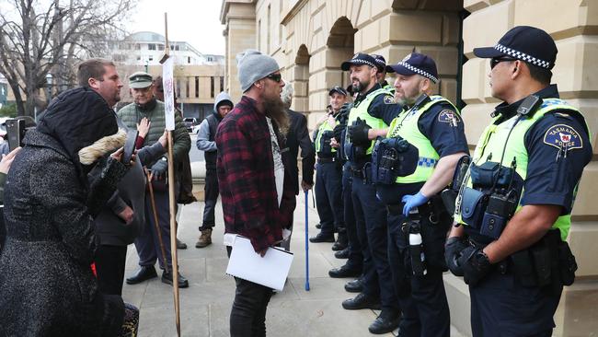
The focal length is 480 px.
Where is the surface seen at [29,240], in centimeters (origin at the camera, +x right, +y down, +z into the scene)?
(-123, 33, 221)

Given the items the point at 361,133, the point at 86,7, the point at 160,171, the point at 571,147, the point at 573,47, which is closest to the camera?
the point at 571,147

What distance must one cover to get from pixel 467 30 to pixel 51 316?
3.88m

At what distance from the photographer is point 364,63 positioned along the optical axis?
14.6ft

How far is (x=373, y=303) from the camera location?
4469 millimetres

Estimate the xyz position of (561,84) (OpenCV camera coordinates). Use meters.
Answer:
(1.73, -0.55, 3.17)

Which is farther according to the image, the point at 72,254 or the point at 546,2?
the point at 546,2

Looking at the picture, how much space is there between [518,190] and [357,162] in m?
2.34

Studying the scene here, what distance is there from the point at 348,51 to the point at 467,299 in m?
7.13

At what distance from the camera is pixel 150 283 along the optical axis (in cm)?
517

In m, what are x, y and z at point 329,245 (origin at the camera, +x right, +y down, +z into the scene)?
(0.43, 1.08, 6.78)

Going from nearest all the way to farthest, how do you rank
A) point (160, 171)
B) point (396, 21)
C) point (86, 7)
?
point (160, 171), point (396, 21), point (86, 7)

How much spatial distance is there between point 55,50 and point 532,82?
27536 millimetres

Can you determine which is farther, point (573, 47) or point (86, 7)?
point (86, 7)

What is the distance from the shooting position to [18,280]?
7.13ft

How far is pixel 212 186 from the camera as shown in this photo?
6.79 metres

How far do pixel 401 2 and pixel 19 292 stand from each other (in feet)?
17.8

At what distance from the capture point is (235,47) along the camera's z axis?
29.5 m

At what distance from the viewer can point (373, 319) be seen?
4191 mm

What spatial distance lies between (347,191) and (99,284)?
2807mm

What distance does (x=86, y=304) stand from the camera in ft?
7.54

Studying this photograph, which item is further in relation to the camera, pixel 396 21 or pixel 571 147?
pixel 396 21

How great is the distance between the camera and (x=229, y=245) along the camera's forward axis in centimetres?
304
